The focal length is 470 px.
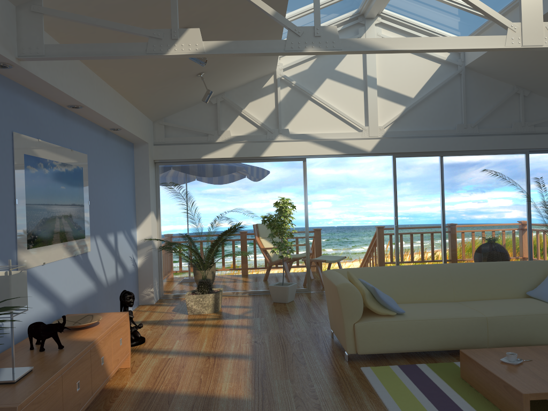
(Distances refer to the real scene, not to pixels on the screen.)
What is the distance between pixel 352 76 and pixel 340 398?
5.06 m

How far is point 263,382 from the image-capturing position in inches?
137

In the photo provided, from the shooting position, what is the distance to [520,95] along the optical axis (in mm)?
7070

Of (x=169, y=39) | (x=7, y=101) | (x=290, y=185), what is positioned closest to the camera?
(x=169, y=39)

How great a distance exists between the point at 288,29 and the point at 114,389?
278cm

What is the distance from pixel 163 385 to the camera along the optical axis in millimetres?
3484

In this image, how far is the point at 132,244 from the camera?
20.5 ft

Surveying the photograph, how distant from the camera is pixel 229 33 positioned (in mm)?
4754

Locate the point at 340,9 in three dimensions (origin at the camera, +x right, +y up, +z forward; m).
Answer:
(0.91, 2.67, 6.47)

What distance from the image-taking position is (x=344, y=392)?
10.6 feet

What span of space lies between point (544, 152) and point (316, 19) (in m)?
5.68

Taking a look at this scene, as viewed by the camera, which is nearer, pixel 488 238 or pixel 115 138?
pixel 115 138

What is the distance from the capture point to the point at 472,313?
3.93m

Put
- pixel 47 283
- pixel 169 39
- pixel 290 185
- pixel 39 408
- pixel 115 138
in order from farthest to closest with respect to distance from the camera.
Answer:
1. pixel 290 185
2. pixel 115 138
3. pixel 47 283
4. pixel 169 39
5. pixel 39 408

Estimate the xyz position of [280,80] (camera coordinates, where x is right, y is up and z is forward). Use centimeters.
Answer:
(9, 183, 695)

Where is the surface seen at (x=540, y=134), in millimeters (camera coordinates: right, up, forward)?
(3999, 1065, 7128)

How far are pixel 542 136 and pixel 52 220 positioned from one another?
6699 millimetres

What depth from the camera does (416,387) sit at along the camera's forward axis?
325 cm

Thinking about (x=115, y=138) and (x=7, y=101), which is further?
(x=115, y=138)

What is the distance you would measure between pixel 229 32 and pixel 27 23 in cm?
220

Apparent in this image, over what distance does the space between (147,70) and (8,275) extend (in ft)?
9.37

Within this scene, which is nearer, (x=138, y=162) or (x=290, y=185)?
(x=138, y=162)

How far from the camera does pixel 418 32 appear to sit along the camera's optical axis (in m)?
6.99
